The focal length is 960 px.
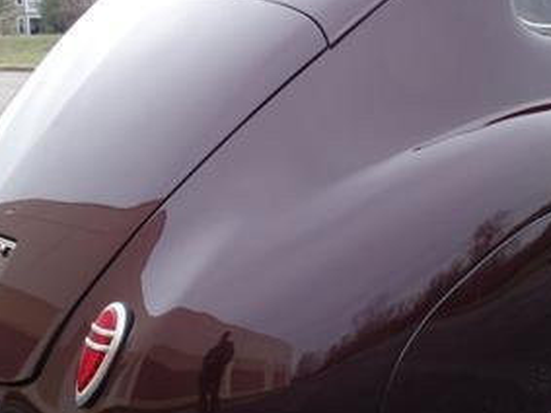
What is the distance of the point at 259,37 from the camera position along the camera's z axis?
7.59ft

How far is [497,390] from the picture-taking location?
7.17 ft

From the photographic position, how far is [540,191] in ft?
7.30

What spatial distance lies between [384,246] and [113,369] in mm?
609

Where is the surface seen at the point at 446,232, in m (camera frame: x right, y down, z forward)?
(0.38, 0.06, 2.09)

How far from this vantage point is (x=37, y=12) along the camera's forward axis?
81.7 metres

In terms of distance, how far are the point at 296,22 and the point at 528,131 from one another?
623 mm

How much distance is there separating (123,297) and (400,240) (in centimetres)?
59

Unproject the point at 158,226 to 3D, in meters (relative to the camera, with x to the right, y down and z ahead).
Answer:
(-0.25, 0.04, 2.09)

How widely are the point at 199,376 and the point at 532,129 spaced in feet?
3.33

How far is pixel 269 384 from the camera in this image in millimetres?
1947

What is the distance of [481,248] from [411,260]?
0.59ft

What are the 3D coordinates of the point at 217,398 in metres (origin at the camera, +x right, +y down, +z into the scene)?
(-0.11, 0.38, 1.95)

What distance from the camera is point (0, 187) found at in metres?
2.46

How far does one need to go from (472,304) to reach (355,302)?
29cm

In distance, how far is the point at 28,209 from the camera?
7.63 feet

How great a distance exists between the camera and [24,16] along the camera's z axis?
78.9 m

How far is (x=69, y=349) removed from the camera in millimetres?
2071

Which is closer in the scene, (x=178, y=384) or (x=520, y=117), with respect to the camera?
(x=178, y=384)

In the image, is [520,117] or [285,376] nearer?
[285,376]
